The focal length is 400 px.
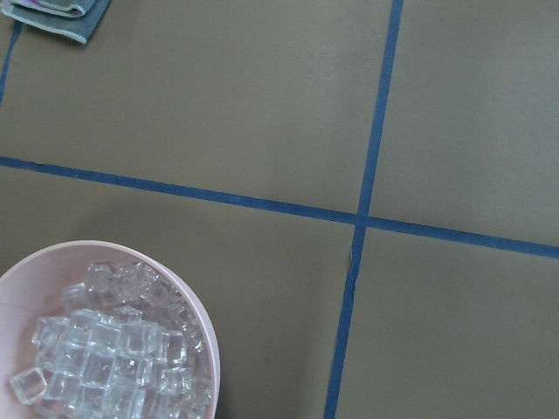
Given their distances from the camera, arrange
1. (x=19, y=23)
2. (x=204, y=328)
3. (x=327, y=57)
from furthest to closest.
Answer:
(x=19, y=23)
(x=327, y=57)
(x=204, y=328)

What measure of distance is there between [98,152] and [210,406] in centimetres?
27.5

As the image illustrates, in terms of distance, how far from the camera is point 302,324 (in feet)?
1.203

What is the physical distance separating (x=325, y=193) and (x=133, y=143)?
20.2cm

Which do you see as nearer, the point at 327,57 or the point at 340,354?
the point at 340,354

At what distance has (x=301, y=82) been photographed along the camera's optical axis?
15.60 inches

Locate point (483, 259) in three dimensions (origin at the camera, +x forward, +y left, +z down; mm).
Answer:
(354, -178, 45)

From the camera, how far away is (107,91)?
42.3 cm

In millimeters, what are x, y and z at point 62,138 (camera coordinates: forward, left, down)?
(423, 228, -73)

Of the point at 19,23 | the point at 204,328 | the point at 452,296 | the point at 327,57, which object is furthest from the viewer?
the point at 19,23

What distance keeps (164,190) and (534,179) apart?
0.343 metres

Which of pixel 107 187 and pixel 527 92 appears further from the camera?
pixel 107 187

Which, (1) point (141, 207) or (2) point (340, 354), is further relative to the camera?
(1) point (141, 207)

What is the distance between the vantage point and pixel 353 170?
378 mm

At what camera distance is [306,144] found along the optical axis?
38.8 cm

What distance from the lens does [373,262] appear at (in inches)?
14.40

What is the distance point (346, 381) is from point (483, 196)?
20.4 centimetres

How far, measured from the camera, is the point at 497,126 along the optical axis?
1.202 ft

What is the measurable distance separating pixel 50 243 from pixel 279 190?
0.787 feet

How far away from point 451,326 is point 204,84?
32.6 centimetres

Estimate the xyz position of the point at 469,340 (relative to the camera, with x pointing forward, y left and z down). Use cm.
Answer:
(34.7, -16.2, 11.3)

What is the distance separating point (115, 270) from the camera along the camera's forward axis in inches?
13.56

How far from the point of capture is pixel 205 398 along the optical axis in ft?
1.046
